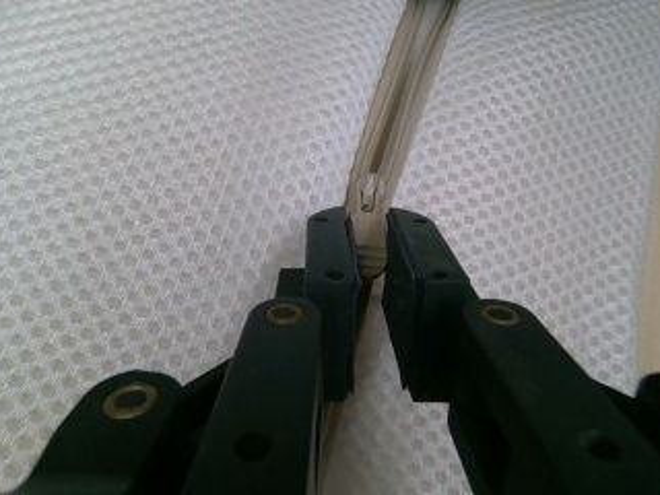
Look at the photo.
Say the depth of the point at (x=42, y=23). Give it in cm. Approx. 12.6cm.
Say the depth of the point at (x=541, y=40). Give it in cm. Approx. 15.1cm.
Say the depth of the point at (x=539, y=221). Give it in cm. Approx. 13.3cm.
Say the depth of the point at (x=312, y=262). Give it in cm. Approx. 8.2cm.
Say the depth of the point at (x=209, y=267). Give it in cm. Approx. 11.5cm.
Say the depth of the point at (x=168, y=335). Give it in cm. Approx. 10.9cm.
